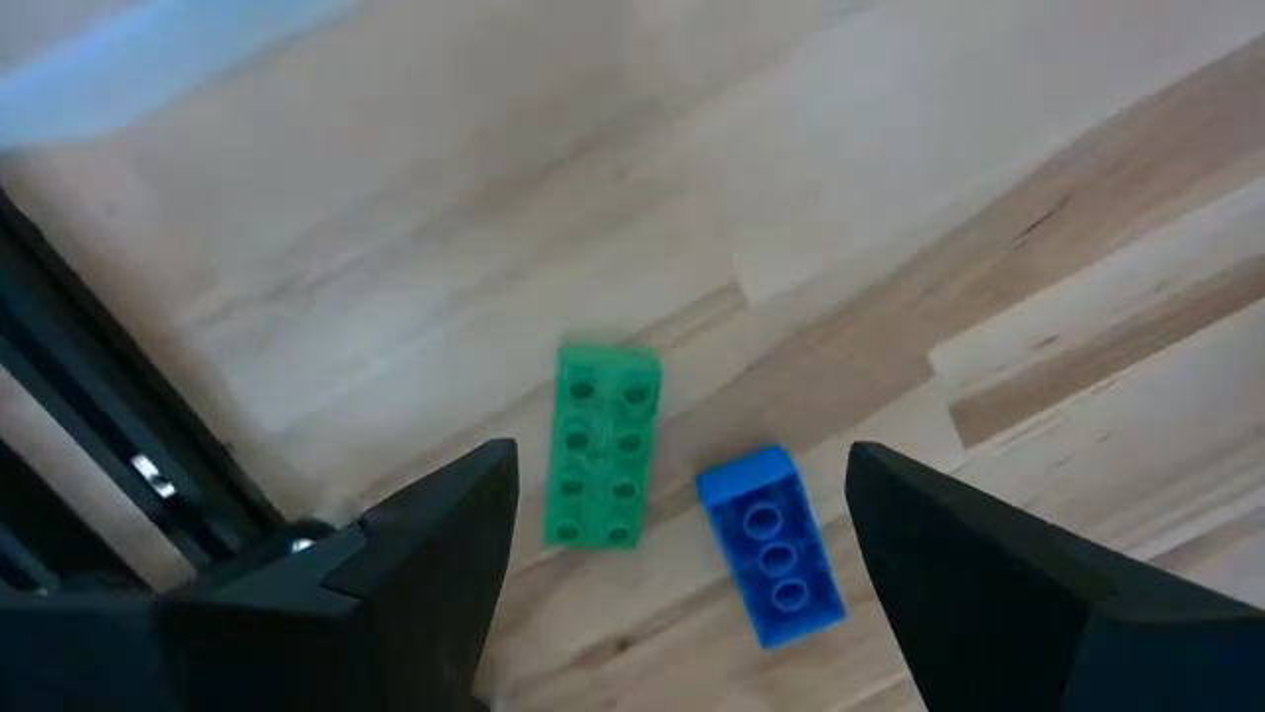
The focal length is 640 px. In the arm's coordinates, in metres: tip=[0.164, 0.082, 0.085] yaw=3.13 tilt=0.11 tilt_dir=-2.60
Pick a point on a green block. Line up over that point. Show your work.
Green block: pixel (607, 374)
Going straight down, the gripper lands at: (641, 330)
Offset right in the picture ≈ -0.012 m
Offset up in the picture ≈ -0.009 m
Picture right, in the arm's axes = (cos(yaw), sin(yaw)) = (cos(3.13), sin(3.13)) = (-1.000, 0.012)
Picture up, in the arm's axes = (-sin(yaw), cos(yaw)) = (-0.012, -1.000)
Move = offset right · picture right + offset up · picture up = -0.012 · (-1.000, 0.012) + (-0.009) · (-0.012, -1.000) = (0.012, 0.009) m
Goal = tip + move = (0.164, 0.082) + (0.012, 0.009) = (0.176, 0.091) m
Length of the move = √(0.012² + 0.009²) = 0.015 m
Lined up already (within 0.02 m)? 0.015 < 0.02, so yes
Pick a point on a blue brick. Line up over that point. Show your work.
Blue brick: pixel (754, 497)
Going straight down, the gripper lands at: (641, 330)
Offset right in the picture ≈ 0.035 m
Offset up in the picture ≈ -0.052 m
Picture right, in the arm's axes = (cos(yaw), sin(yaw)) = (cos(3.13), sin(3.13)) = (-1.000, 0.012)
Picture up, in the arm's axes = (-sin(yaw), cos(yaw)) = (-0.012, -1.000)
Move = offset right · picture right + offset up · picture up = 0.035 · (-1.000, 0.012) + (-0.052) · (-0.012, -1.000) = (-0.034, 0.052) m
Goal = tip + move = (0.164, 0.082) + (-0.034, 0.052) = (0.130, 0.134) m
Length of the move = √((-0.034)² + 0.052²) = 0.062 m
Lined up already (within 0.02 m)? 0.062 ≥ 0.02, so no
